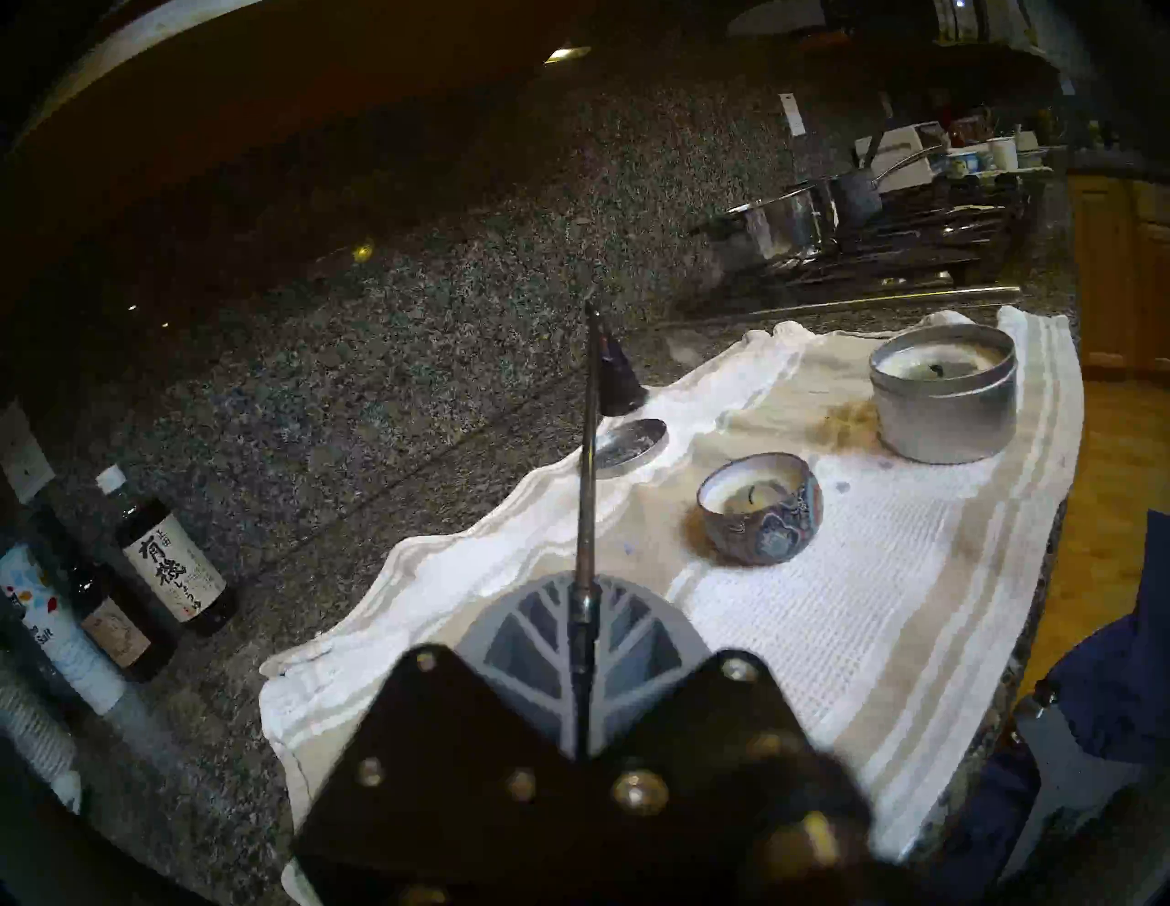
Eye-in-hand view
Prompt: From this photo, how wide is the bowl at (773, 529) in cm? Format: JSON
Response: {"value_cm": 5.8}

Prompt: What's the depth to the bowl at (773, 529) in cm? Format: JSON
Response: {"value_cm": 20.0}

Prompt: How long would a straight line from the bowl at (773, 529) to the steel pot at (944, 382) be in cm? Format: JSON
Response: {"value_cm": 11.6}

